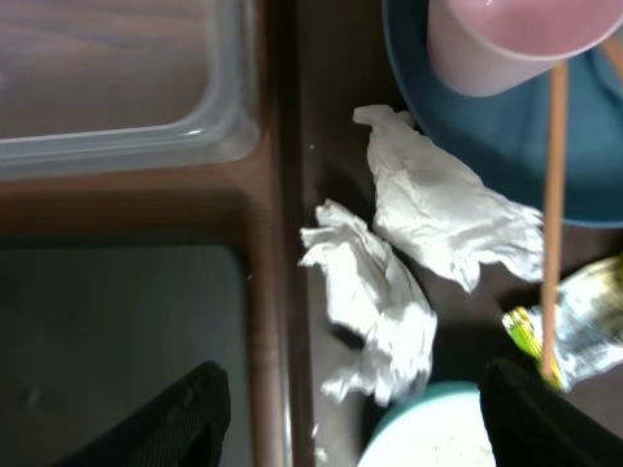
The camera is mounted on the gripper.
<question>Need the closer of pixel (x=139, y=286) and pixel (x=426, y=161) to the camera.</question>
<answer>Pixel (x=426, y=161)</answer>
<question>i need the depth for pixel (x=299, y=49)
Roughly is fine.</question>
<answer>About 237mm</answer>
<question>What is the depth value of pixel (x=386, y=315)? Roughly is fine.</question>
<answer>About 199mm</answer>
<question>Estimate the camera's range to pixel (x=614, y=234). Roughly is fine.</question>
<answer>About 221mm</answer>
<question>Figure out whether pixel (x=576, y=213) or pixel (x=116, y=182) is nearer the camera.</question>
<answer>Pixel (x=576, y=213)</answer>
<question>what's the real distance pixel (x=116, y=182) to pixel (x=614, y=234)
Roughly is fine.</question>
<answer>About 283mm</answer>
